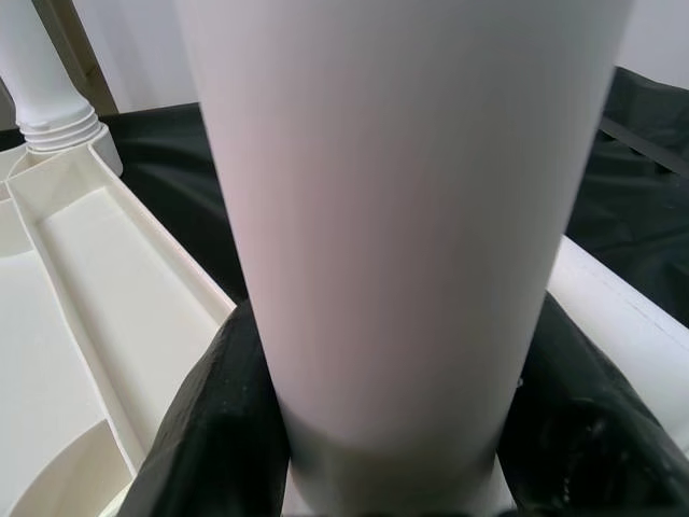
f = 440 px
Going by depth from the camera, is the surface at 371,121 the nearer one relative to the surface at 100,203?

Yes

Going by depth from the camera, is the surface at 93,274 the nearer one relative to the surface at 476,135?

No

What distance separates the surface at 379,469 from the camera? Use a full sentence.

The estimated depth of the surface at 379,469 from the camera is 6.0 centimeters.

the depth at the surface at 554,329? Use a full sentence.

The camera is separated from the surface at 554,329 by 6.2 centimeters.

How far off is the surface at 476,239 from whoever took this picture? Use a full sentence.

Looking through the camera, the surface at 476,239 is about 5.2 centimeters away.

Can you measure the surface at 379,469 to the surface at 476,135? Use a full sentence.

Measured point to point, the surface at 379,469 and the surface at 476,135 are 4.6 centimeters apart.

